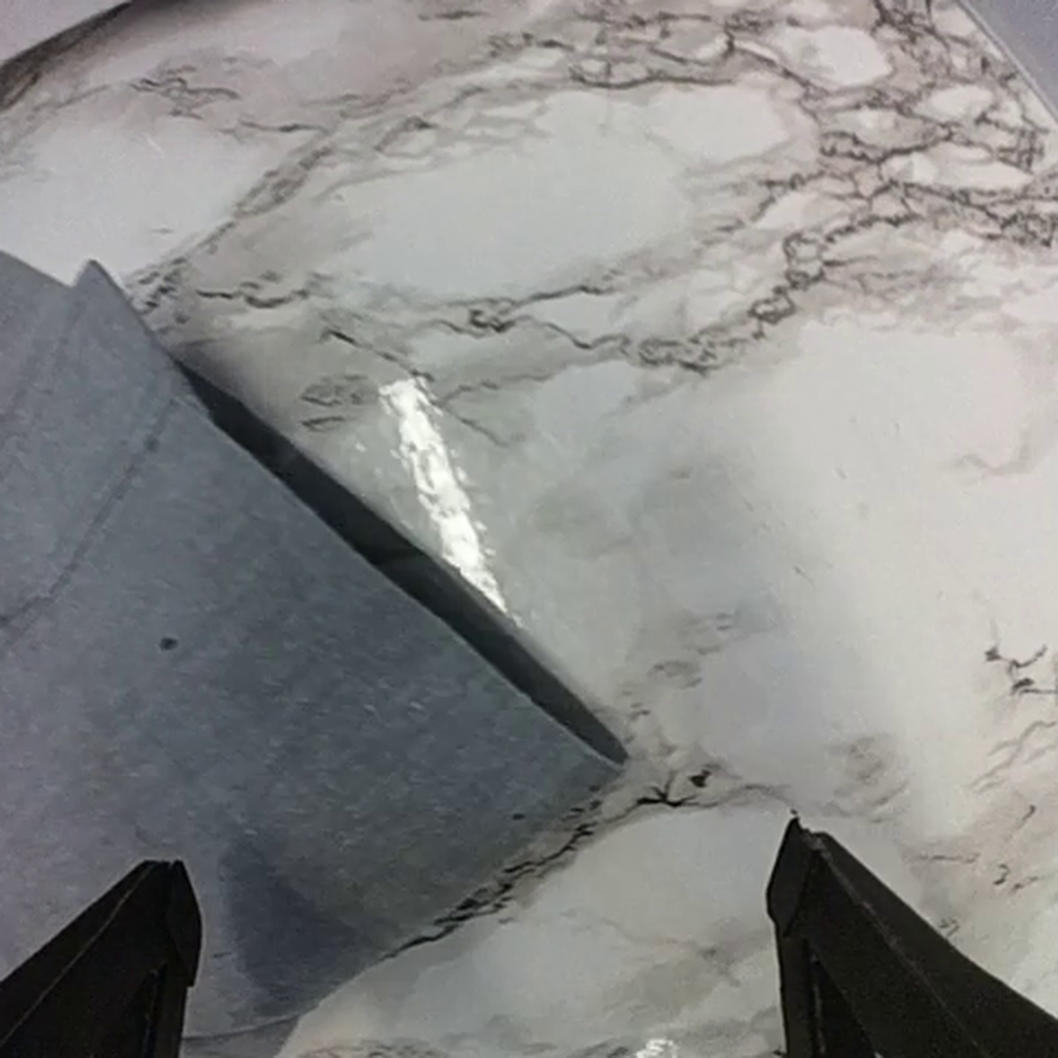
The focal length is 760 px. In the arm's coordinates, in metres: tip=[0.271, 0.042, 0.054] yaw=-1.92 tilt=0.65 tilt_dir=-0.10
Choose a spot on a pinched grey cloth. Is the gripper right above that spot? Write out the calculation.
Pinched grey cloth: pixel (133, 660)
Where the gripper would land: (492, 867)
Offset right in the picture ≈ -0.065 m
Offset up in the picture ≈ 0.034 m
Picture right, in the arm's axes = (cos(yaw), sin(yaw)) = (cos(-1.92), sin(-1.92)) = (-0.342, -0.940)
Picture up, in the arm's axes = (-sin(yaw), cos(yaw)) = (0.940, -0.342)
Move = offset right × picture right + offset up × picture up = -0.065 × (-0.342, -0.940) + 0.034 × (0.940, -0.342) = (0.054, 0.049) m
New position = tip + move = (0.271, 0.042) + (0.054, 0.049) = (0.325, 0.091) m
Distance to move = √(0.054² + 0.049²) = 0.073 m
Lined up (within 0.02 m)? 0.073 ≥ 0.02, so no
